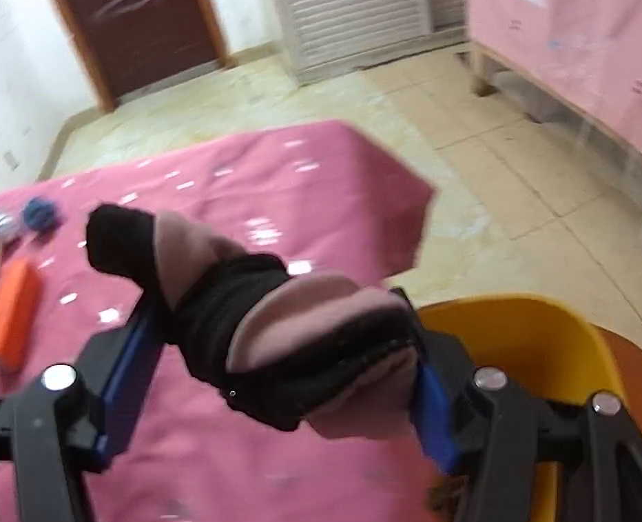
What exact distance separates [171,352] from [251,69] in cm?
242.0

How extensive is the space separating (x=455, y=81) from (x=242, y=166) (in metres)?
1.783

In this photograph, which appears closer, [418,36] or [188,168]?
[188,168]

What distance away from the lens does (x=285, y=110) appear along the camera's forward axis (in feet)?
6.230

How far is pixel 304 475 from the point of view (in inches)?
6.76

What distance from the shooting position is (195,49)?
231.0 cm

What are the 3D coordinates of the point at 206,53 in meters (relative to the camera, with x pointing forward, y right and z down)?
(2.352, -0.701, -1.287)

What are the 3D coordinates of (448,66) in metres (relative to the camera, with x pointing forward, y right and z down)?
(1.889, 0.662, -0.938)

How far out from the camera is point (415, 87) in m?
1.812

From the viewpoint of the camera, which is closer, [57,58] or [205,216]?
[205,216]

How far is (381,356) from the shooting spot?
0.085 m

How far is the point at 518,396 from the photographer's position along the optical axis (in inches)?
2.96

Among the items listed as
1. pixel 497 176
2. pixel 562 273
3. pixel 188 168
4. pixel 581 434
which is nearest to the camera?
pixel 581 434

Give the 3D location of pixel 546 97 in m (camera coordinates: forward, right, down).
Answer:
(1.363, 0.879, -0.576)

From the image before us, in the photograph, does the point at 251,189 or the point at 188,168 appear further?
the point at 188,168

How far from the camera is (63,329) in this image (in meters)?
0.249

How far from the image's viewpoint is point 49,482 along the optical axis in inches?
1.98

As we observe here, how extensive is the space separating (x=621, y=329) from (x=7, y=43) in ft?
9.841

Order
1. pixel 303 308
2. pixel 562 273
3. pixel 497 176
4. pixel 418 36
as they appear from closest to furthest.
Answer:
pixel 303 308, pixel 562 273, pixel 497 176, pixel 418 36

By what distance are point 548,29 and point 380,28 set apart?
1048mm

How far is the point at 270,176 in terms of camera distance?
0.313 m

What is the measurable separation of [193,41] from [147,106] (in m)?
0.504
